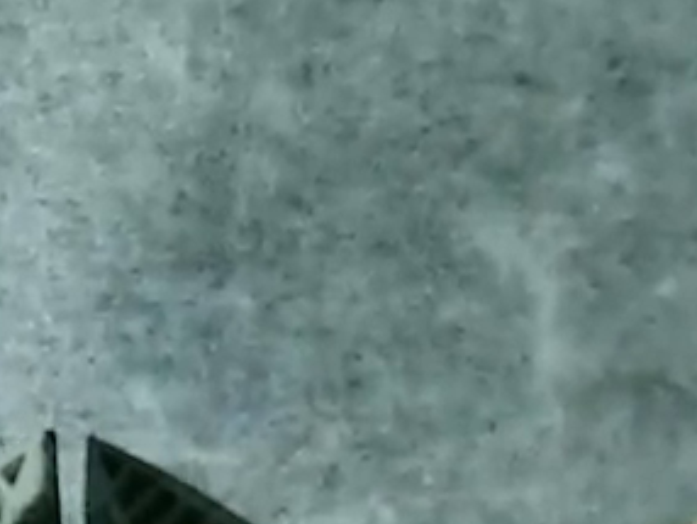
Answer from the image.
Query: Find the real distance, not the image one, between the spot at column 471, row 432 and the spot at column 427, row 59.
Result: approx. 4.5 centimeters
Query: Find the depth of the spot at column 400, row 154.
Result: approx. 13.2 centimeters
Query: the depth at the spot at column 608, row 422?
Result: approx. 14.0 centimeters
